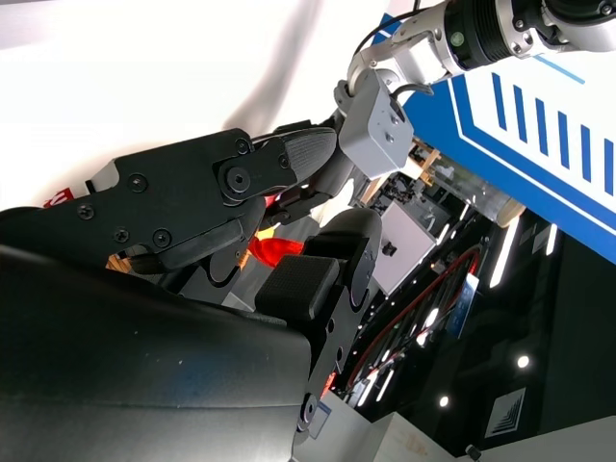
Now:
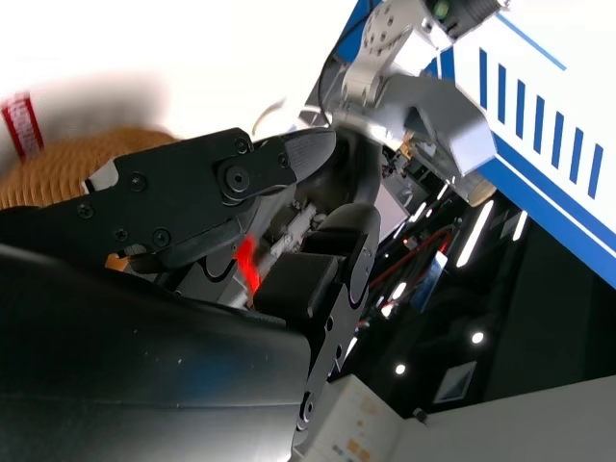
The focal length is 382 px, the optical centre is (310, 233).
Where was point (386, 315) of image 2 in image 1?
[421, 343]
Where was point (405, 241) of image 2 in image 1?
[432, 265]
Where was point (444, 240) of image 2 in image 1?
[472, 260]
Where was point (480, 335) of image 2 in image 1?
[526, 358]
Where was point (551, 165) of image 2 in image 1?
[583, 178]
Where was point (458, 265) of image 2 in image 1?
[491, 285]
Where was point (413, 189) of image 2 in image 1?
[434, 212]
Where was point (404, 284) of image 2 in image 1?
[437, 310]
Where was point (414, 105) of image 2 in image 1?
moved
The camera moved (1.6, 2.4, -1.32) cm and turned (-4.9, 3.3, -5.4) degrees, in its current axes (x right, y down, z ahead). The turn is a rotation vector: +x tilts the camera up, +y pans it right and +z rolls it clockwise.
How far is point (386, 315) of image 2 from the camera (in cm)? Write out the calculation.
Match in image 1: (421, 343)
Lens distortion: small
Without the rotation = (421, 343) rotated by (4.9, -3.3, 5.4) degrees = (387, 316)
Shift in x = 387 − 386 = 1 px, too small to triangulate
Depth by eye ≈ 460.7 cm
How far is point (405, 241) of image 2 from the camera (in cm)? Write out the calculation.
Match in image 1: (432, 265)
Lens distortion: small
Without the rotation = (432, 265) rotated by (4.9, -3.3, 5.4) degrees = (406, 242)
Shift in x = 406 − 405 = 1 px, too small to triangulate
Depth by eye ≈ 510.7 cm
